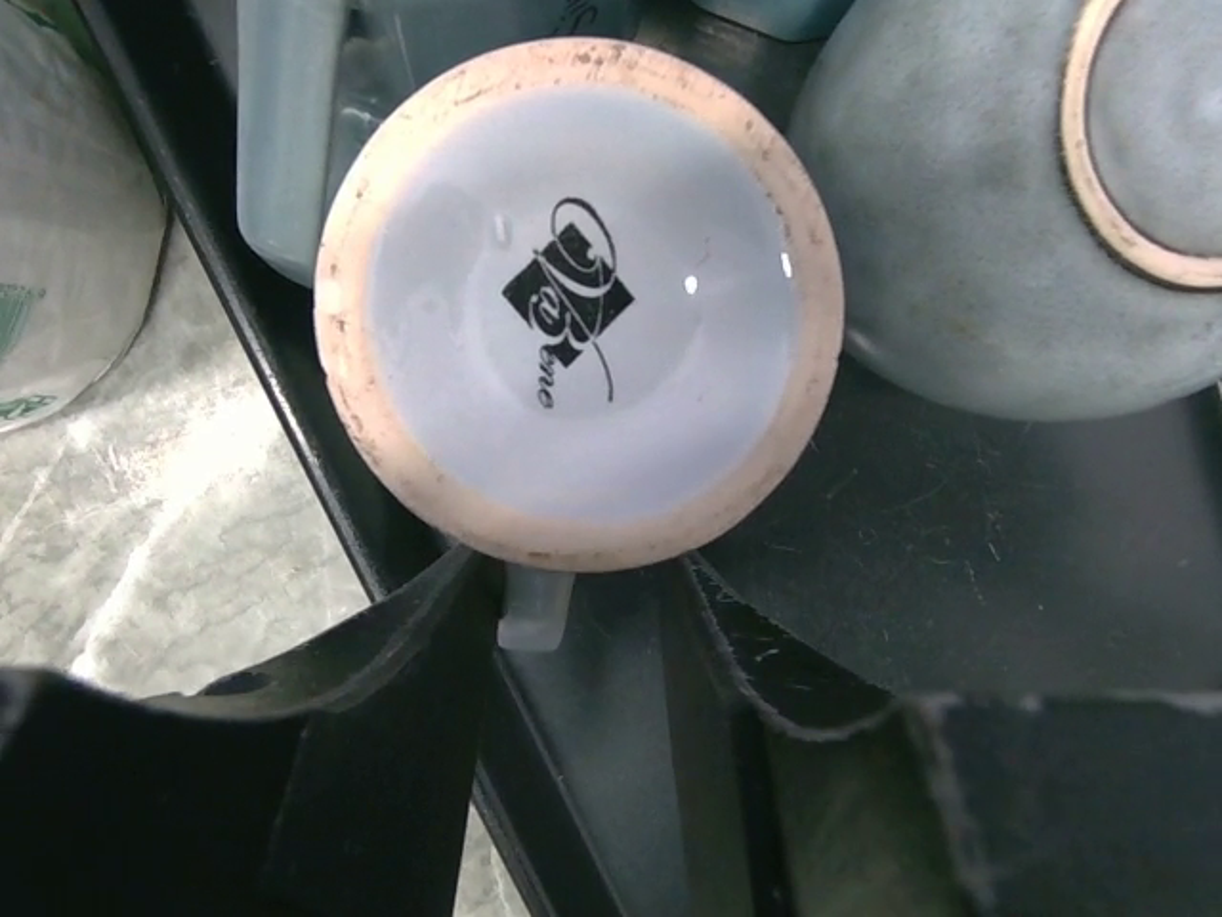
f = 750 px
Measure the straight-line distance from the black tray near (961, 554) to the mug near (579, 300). Roughly 0.155 meters in a straight line.
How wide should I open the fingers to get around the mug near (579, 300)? Probably around 0.067 meters.
